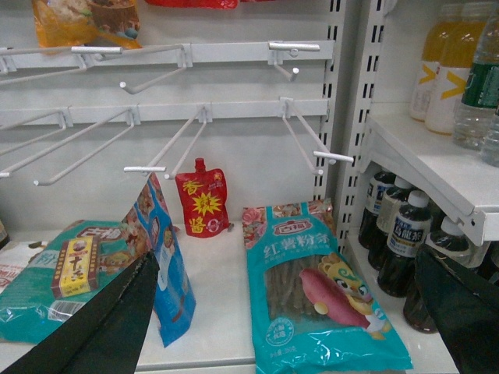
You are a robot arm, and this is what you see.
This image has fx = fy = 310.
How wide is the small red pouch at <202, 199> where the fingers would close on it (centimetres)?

9.5 cm

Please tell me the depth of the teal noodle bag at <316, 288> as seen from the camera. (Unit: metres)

0.480 m

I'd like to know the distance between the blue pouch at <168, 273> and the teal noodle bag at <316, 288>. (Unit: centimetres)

22.3 cm

